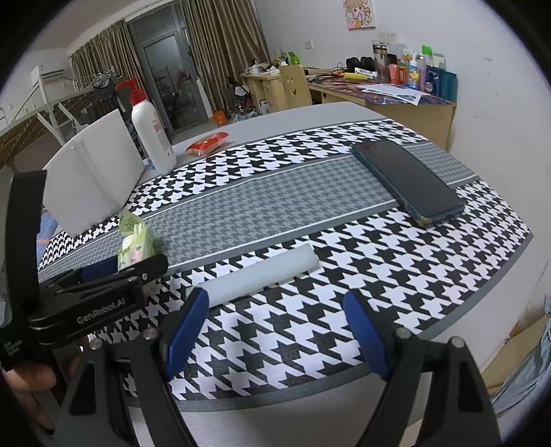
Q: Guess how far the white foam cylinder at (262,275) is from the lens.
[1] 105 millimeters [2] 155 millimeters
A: [2]
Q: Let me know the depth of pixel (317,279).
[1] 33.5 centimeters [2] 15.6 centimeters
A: [2]
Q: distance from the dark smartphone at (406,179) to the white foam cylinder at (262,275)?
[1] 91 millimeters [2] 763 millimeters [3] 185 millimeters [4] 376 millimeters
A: [3]
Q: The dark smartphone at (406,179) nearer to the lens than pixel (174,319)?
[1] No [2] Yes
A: [1]
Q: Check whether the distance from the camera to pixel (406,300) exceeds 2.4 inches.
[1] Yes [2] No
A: [1]
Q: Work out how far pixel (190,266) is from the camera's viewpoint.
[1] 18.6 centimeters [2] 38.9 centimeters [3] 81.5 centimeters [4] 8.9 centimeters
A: [1]
